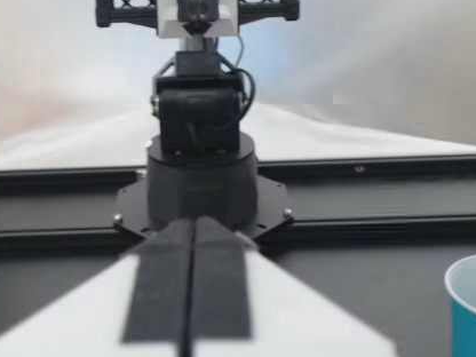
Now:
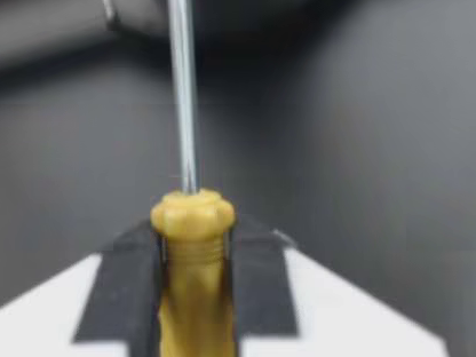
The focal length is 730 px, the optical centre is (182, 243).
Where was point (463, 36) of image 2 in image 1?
[347, 284]
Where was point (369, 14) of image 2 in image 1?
[290, 258]
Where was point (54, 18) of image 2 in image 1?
[71, 214]
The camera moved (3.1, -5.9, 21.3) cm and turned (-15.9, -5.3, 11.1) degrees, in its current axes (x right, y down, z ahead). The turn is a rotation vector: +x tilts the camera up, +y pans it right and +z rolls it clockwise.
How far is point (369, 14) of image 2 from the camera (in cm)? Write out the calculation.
Same point in image 1: (290, 258)
Lens distortion: small
Without the rotation = (290, 258) rotated by (15.9, 5.3, -11.1) degrees = (346, 21)
Parallax in x = 346 - 369 = -23 px
Pixels from centre = 346 - 182 = 164 px
Depth = (focal length * move right - pixels from centre * move ahead) / parallax = (730 * 3.1 - 164 * 21.3) / (-23) = (2263 - 3493.2) / (-23) = -1230.2 / (-23) = 53.5 cm
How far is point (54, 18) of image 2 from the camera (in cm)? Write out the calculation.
Same point in image 1: (71, 214)
Lens distortion: small
Without the rotation = (71, 214) rotated by (15.9, 5.3, -11.1) degrees = (112, 23)
Parallax in x = 112 - 54 = 58 px
Pixels from centre = 112 - 182 = -70 px
Depth = (focal length * move right - pixels from centre * move ahead) / parallax = (730 * 3.1 - (-70) * 21.3) / 58 = (2263 - (-1491)) / 58 = 3754 / 58 = 64.7 cm
